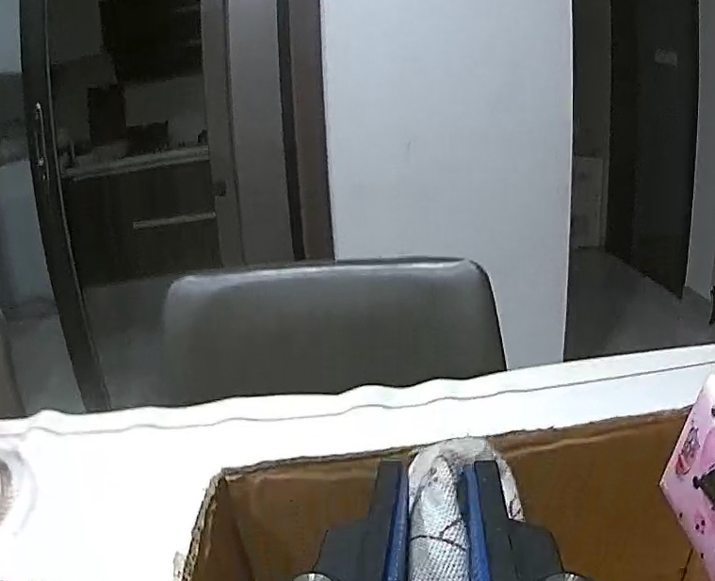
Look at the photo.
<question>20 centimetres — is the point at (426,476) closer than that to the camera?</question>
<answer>yes</answer>
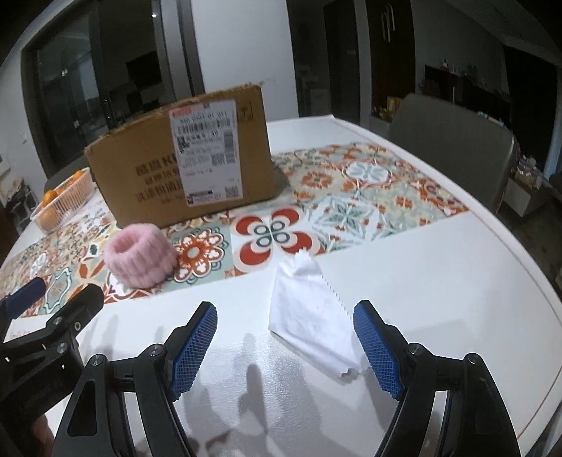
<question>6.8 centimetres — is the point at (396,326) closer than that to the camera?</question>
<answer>no</answer>
